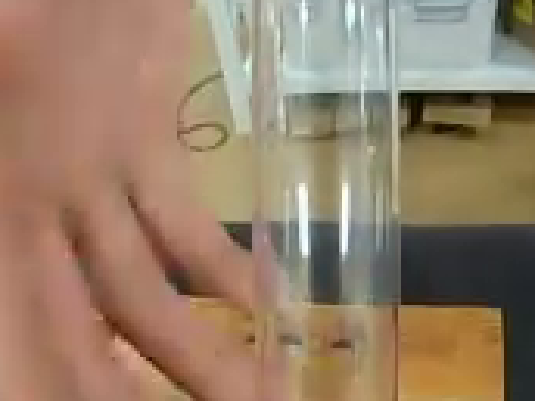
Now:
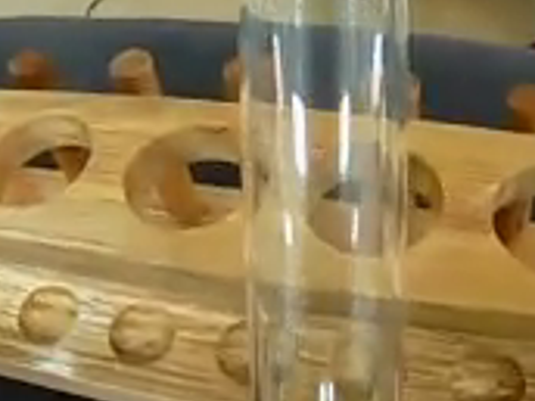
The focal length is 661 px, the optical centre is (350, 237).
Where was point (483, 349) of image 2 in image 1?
out of view
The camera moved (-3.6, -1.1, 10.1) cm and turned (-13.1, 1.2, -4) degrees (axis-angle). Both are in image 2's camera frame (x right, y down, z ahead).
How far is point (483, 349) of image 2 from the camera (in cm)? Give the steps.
Match in image 1: out of view, so can't triangulate
Depth ≈ 15.9 cm
